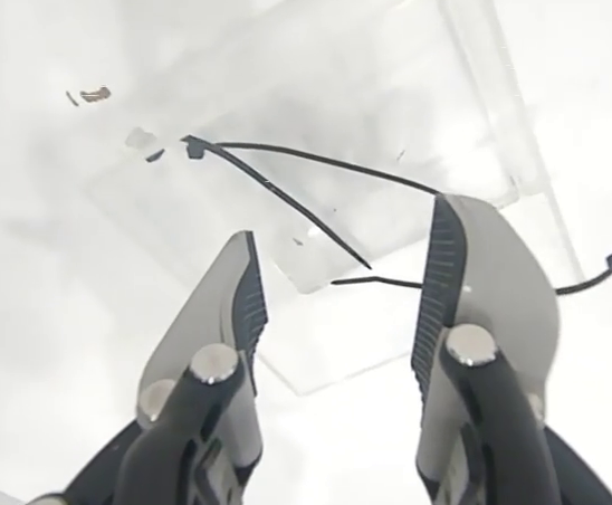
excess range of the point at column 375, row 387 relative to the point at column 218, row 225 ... 5.9cm
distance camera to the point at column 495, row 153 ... 15.3cm
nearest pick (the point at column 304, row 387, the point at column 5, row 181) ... The point at column 5, row 181
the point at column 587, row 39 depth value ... 13.0cm
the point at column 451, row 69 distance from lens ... 13.6cm
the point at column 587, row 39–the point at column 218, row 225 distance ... 12.4cm
